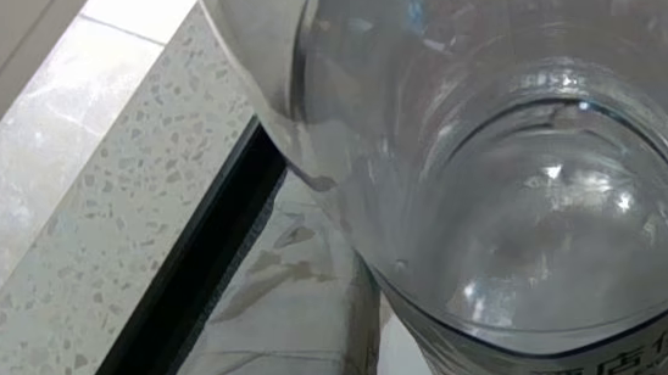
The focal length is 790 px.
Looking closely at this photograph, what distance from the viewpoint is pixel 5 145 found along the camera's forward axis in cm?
136.9

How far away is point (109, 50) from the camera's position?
54.52 inches

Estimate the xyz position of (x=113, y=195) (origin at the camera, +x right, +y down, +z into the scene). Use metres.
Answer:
(-0.059, 0.002, 0.230)

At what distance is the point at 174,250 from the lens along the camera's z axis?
0.688 feet

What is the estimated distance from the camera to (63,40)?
1417mm

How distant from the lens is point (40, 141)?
135.1 centimetres

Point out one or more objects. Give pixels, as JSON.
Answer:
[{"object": "bottle", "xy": [550, 107]}]

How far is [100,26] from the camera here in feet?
4.646

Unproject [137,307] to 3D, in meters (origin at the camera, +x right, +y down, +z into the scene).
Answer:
(-0.050, 0.031, 0.216)

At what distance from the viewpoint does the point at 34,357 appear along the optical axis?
22.0 centimetres

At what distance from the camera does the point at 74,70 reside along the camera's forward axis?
4.553ft
